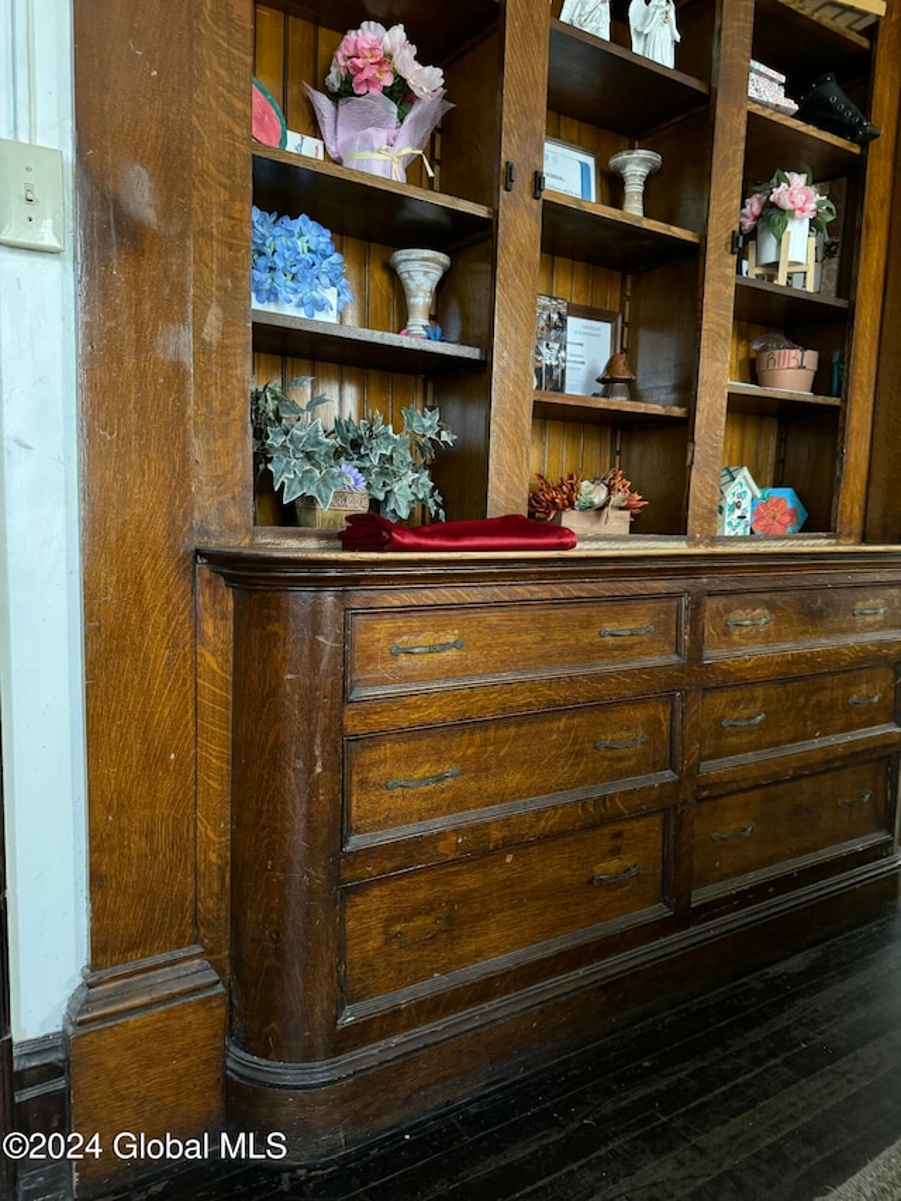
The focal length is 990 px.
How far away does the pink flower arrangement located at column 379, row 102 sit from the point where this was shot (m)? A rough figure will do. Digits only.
2.0
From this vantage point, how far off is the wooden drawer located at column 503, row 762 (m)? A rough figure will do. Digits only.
1.9
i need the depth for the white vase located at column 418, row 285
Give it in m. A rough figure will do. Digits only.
2.1
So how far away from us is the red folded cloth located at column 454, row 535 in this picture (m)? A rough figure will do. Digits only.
1.8
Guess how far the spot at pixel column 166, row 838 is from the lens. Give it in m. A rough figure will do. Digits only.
1.7
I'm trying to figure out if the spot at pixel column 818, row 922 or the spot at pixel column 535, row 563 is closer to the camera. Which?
spot at pixel column 535, row 563
